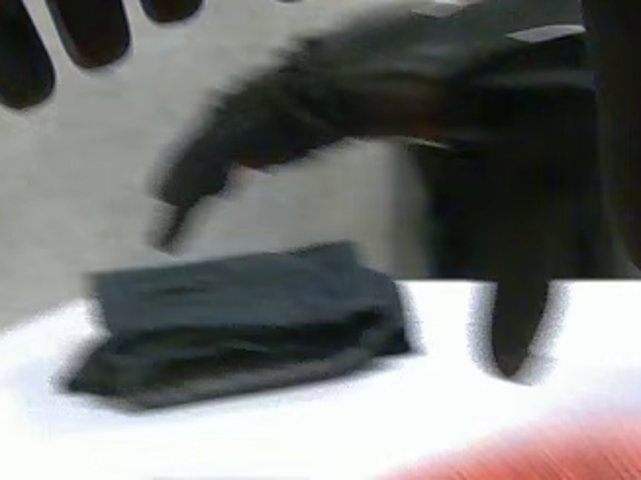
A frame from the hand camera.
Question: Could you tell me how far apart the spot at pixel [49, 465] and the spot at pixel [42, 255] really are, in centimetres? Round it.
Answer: 46

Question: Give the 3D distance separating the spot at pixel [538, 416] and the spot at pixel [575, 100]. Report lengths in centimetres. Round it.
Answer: 27

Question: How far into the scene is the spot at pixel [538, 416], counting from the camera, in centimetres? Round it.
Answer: 45

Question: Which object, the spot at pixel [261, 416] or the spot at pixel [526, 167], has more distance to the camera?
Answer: spot at pixel [261, 416]

